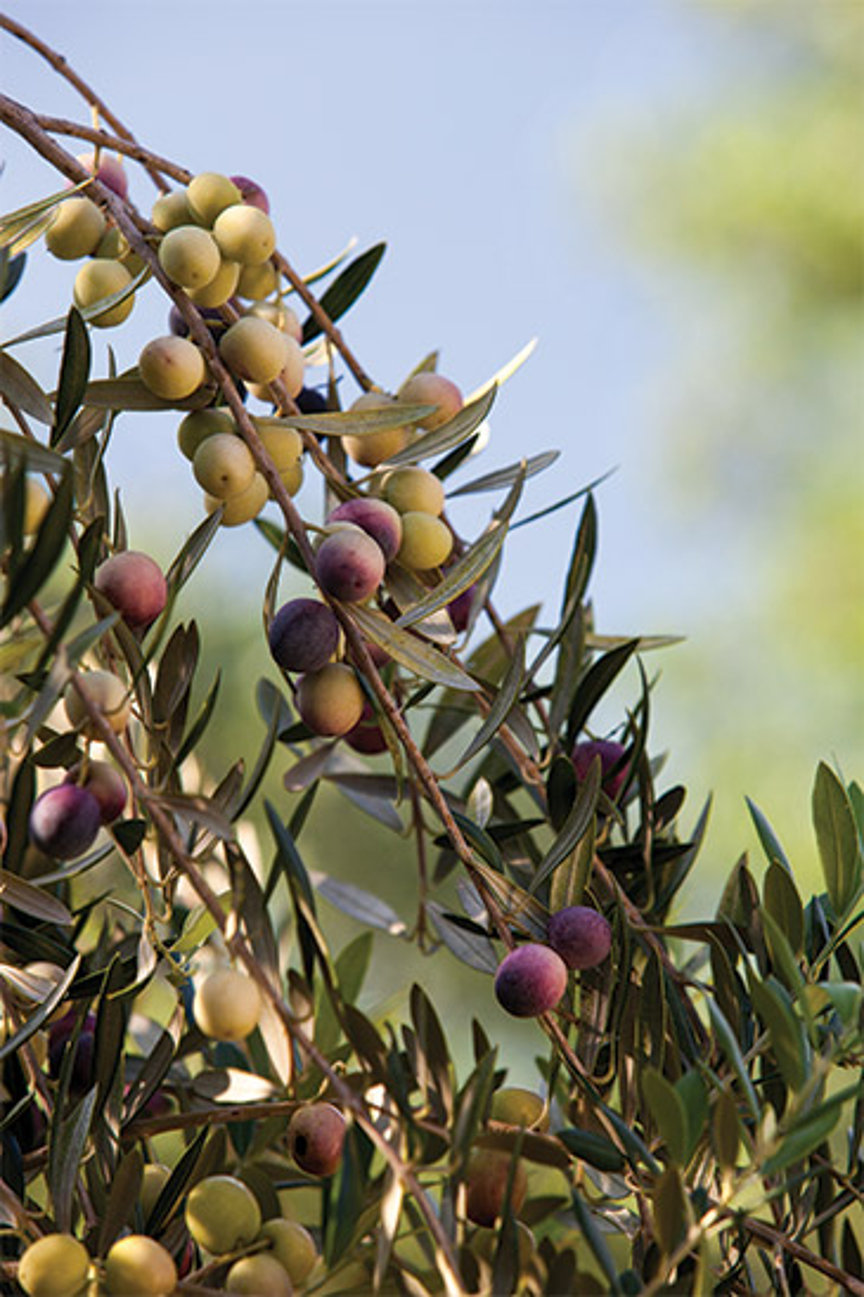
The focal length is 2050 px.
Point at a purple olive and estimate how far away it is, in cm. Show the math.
Pixel: (65, 822)
Opposite edges: (50, 855), (79, 786)
Size in pixels = sqrt((79 - 50)^2 + (855 - 786)^2) = 75 px
True size: about 1.8 cm
Depth = focal length * true size / size in pixels = 2050 * 1.8 / 75 = 49.2 cm
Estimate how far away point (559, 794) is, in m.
0.568
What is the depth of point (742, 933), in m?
0.572
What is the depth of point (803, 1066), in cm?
45.4
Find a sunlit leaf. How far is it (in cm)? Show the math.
Pixel: (836, 839)
Opposite edges: (822, 763), (843, 914)
Size in pixels = sqrt((843 - 822)^2 + (914 - 763)^2) = 152 px
True size: about 4.0 cm
Depth = focal length * true size / size in pixels = 2050 * 4.0 / 152 = 53.9 cm
